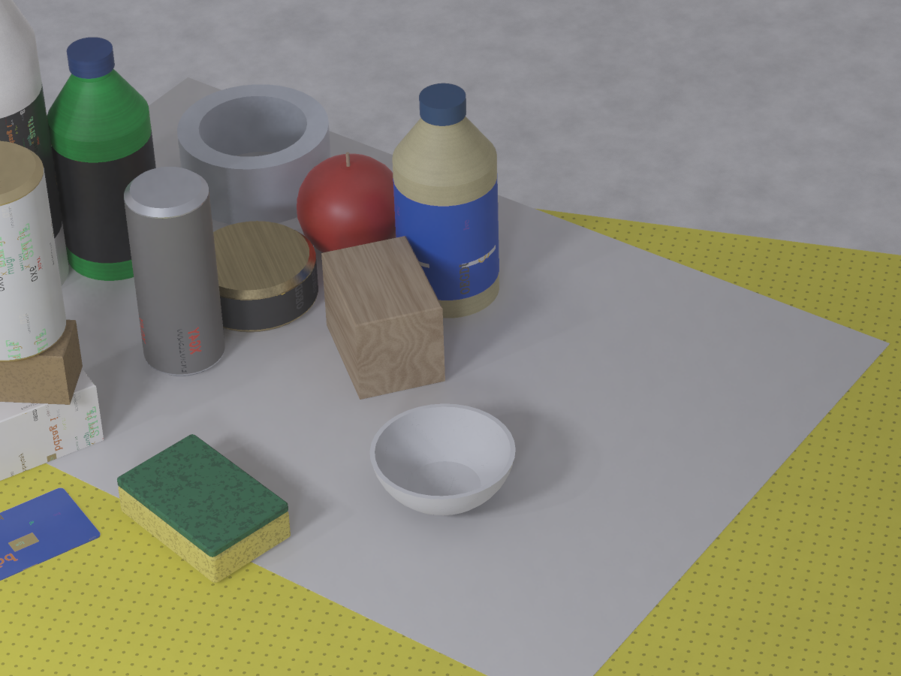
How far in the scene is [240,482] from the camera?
5.259ft

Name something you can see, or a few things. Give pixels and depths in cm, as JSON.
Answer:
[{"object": "block", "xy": [384, 317], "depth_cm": 167.1}]

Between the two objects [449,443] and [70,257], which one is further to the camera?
[70,257]

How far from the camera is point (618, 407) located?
1691mm

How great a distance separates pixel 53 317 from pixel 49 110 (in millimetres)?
211

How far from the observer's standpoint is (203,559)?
1567 millimetres

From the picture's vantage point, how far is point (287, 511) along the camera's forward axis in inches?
62.71

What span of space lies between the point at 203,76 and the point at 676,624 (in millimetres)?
2276

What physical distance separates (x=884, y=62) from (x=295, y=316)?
2077mm

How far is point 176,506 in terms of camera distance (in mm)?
1588

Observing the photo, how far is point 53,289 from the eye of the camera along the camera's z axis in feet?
5.240

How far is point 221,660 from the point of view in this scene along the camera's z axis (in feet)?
5.005

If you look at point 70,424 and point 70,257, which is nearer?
point 70,424

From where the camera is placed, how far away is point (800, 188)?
345.3 centimetres

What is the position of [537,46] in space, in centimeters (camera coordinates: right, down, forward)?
(12.2, -40.8, 373.8)

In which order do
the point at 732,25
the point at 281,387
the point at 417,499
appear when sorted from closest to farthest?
the point at 417,499, the point at 281,387, the point at 732,25

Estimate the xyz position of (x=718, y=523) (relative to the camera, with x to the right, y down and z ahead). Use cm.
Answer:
(16.1, 11.2, 160.3)

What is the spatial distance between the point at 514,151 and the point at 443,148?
6.055 feet
